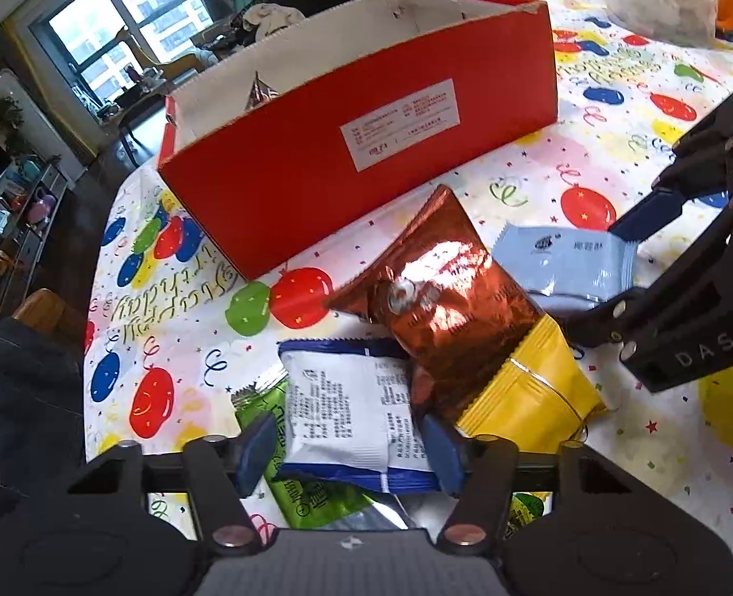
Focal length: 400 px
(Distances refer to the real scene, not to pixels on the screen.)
Question: Please estimate how far pixel (198, 351) lies from pixel (197, 321). Roughly is fine.
Answer: Approximately 1 in.

Question: Compute the depth of pixel (197, 321) in camera coordinates. Roughly is fine.
Answer: Approximately 10 in.

Question: Kindly provide the distance between pixel (290, 265) and pixel (76, 86). Roughly is fine.
Answer: Approximately 202 in.

Question: At what distance from the camera does pixel (129, 20) appear? Roughly is fine.
Answer: Approximately 123 in.

Question: How far are pixel (291, 65) and pixel (380, 237) from each other? Roughly is fine.
Answer: Approximately 10 in.

Question: Which is further into the scene, pixel (291, 65) or pixel (290, 265)?
Answer: Pixel (291, 65).

